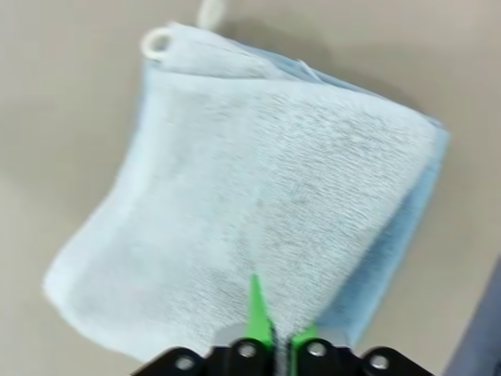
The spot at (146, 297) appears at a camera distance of 19.2 centimeters.
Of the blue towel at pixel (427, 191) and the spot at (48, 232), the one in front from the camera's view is the blue towel at pixel (427, 191).
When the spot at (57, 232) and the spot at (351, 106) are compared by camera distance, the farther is the spot at (57, 232).
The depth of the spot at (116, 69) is 24.6 centimeters.
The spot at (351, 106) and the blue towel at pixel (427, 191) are 8.1 centimeters apart.
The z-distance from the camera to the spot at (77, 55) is 24.9 centimeters.
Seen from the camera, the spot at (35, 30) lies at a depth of 25.2 centimeters.
